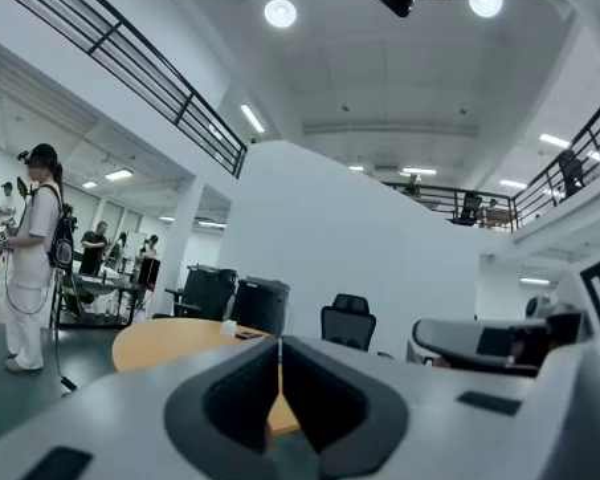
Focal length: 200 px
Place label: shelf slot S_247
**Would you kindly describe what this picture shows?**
It shows a wide-angle view past a gripper into a large, white-walled indoor workspace with an upper level, furniture and several people.

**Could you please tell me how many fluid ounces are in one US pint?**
16 US fluid ounces

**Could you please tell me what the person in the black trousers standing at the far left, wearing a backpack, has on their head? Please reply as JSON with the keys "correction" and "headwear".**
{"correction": "The person with the backpack is wearing white trousers, not black ones.", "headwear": "a dark head-mounted device or cap"}

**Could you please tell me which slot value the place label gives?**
S_247

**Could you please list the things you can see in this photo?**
There are gripper jaws, a wooden-coloured table, a black office chair, large dark cases, several people, railings and ceiling lights.

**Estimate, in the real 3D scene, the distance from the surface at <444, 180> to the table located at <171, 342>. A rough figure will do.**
9.5 m.

